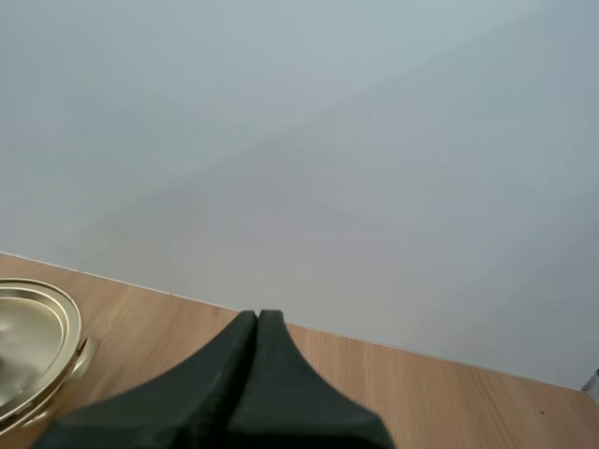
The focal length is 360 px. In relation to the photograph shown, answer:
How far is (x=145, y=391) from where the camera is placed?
0.062 metres

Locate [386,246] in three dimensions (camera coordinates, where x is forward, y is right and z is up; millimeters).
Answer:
(441, 102, -22)

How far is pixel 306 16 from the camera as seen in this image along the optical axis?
33.6 cm

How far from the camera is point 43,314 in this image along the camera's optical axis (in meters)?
0.356

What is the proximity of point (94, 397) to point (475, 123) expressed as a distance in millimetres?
480

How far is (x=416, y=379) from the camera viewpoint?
1.549 feet

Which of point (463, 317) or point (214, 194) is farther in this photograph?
point (463, 317)

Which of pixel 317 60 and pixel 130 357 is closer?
pixel 317 60

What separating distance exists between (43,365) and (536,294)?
53.7cm

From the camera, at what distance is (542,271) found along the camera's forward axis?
1.417 feet

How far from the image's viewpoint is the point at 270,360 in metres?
0.081

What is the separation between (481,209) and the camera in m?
0.405

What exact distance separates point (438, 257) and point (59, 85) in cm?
47.7

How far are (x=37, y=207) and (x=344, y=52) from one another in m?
0.438

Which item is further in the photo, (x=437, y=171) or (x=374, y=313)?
(x=374, y=313)

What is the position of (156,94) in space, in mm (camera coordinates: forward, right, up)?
(387, -156, 145)

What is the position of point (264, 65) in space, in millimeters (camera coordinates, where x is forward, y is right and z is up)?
(361, -37, 162)

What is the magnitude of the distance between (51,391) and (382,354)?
0.378m

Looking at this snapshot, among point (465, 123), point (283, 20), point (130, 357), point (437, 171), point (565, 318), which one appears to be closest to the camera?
point (283, 20)

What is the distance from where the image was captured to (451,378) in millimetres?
483

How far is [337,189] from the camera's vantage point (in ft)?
1.359

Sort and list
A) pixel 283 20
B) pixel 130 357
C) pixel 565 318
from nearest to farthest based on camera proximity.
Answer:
pixel 283 20 → pixel 130 357 → pixel 565 318

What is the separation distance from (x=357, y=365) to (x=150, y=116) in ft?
1.294
